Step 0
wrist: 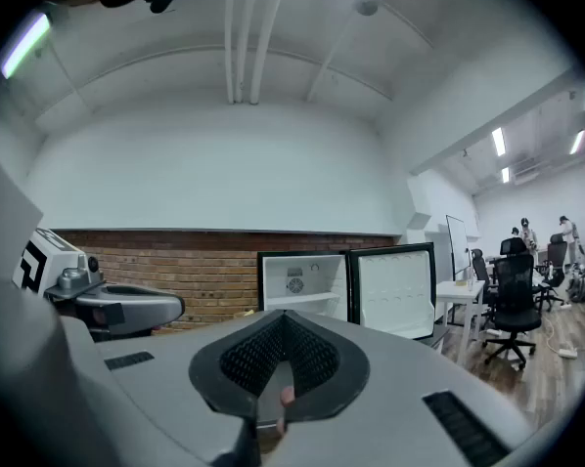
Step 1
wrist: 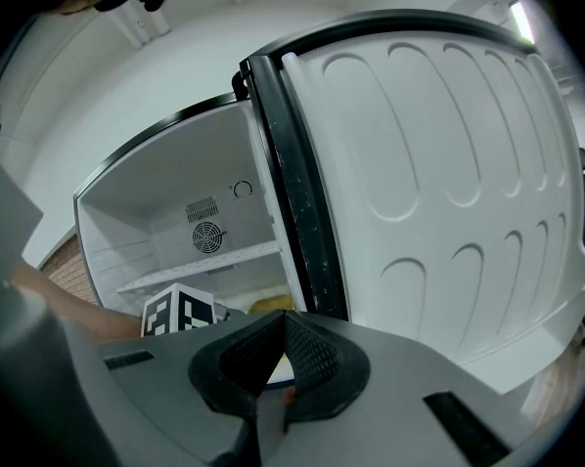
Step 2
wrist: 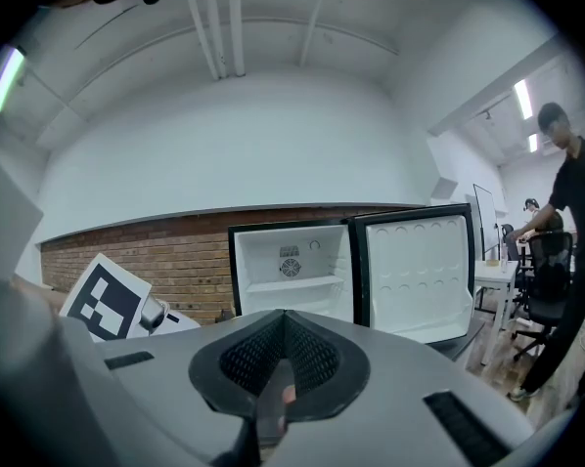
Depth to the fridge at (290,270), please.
0.672 m
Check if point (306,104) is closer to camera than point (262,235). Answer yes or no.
no
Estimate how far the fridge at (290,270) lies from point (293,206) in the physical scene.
0.455 m
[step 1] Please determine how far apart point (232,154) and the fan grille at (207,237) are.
0.221 m
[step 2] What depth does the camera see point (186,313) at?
0.846 m
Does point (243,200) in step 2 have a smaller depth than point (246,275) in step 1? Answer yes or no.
no
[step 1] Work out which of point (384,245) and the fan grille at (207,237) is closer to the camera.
point (384,245)
